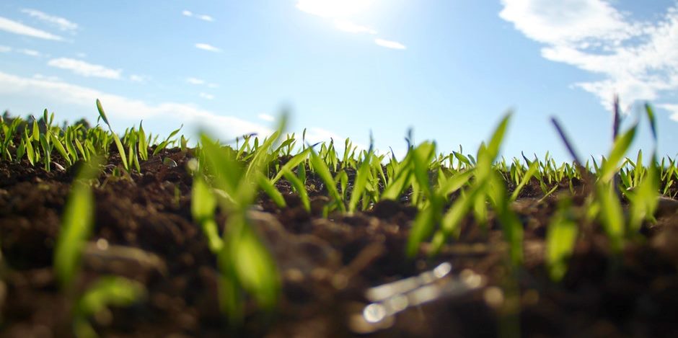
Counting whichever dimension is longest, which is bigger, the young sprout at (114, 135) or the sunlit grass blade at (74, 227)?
the young sprout
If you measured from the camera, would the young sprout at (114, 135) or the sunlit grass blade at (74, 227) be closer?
the sunlit grass blade
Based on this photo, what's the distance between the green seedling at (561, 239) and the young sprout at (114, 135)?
approx. 0.492 m
